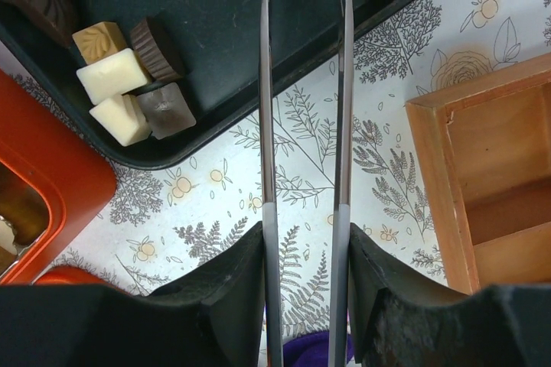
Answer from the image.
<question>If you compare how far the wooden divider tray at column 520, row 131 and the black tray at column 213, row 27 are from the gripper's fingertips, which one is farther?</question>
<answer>wooden divider tray</answer>
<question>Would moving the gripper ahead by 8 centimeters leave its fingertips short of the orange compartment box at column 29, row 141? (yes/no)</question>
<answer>no</answer>
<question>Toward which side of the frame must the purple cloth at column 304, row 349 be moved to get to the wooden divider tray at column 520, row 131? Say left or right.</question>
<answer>right</answer>
